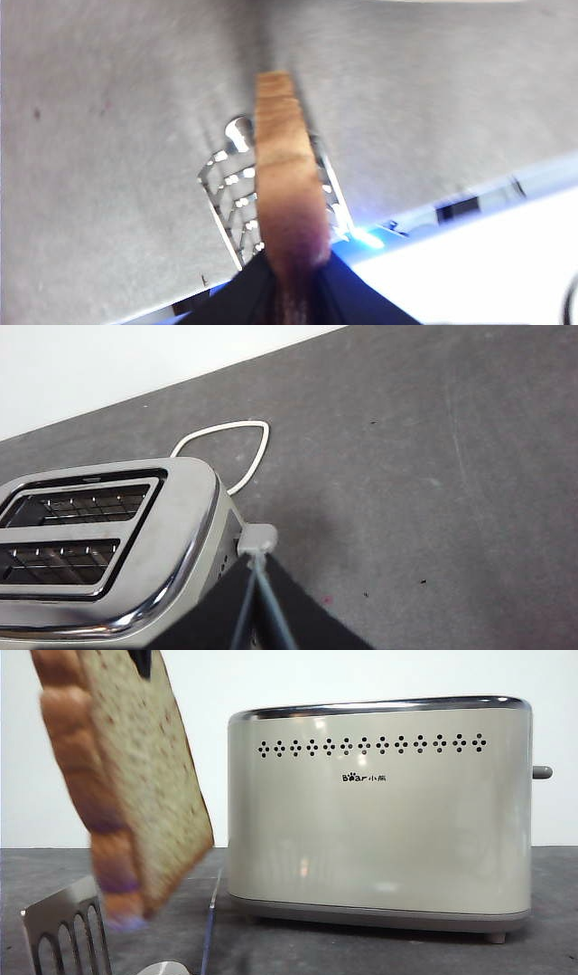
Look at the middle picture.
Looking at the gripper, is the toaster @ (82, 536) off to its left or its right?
My answer: left.

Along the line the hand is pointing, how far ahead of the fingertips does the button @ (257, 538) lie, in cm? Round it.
19 centimetres in the pointing direction.

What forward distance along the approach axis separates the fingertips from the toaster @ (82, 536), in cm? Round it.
About 17 centimetres along the axis.

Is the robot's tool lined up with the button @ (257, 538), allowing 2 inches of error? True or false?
false

